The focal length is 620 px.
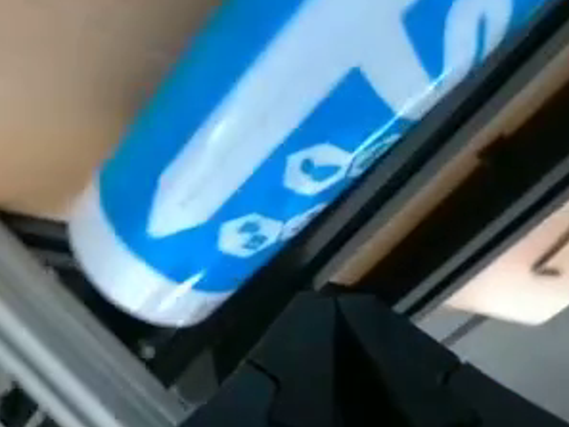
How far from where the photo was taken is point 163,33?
14.4 centimetres

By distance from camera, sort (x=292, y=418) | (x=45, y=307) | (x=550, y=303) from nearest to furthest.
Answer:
1. (x=292, y=418)
2. (x=45, y=307)
3. (x=550, y=303)

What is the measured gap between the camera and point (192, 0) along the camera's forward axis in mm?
139

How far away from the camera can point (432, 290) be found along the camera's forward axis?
0.222 m

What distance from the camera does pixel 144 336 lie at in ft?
0.637

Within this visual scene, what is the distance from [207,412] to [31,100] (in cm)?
11.3

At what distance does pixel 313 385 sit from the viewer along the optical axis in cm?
6.8

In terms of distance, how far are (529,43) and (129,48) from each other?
0.099 m

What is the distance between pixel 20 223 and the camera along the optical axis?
18.0 centimetres

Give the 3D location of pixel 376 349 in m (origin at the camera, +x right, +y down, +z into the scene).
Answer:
(0.011, 0.017, 0.078)

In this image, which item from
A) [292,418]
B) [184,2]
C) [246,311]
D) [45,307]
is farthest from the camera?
[246,311]

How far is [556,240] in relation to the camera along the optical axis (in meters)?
0.247

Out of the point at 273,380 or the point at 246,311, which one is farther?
the point at 246,311

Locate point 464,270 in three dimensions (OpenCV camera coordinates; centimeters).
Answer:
(6.2, 2.0, 21.7)

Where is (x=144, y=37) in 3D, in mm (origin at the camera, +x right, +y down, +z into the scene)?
(-33, -41, 143)

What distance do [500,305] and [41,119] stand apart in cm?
20.8

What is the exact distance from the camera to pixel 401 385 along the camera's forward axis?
6.9 centimetres

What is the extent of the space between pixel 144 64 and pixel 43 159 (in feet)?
0.133

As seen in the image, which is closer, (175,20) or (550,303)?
(175,20)

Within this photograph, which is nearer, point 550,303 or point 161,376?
point 161,376

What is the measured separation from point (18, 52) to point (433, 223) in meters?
0.135

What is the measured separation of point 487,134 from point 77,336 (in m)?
0.132

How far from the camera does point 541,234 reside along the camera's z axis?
241 mm
